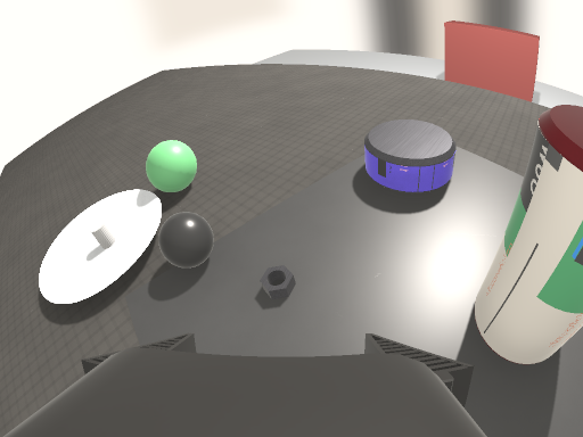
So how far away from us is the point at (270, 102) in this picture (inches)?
18.8in.
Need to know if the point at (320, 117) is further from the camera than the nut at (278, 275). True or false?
True.
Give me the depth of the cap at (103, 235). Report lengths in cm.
25.0cm.
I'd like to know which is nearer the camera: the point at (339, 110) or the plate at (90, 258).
The plate at (90, 258).
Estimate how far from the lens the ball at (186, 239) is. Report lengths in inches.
7.8in.
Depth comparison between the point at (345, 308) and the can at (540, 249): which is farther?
The point at (345, 308).
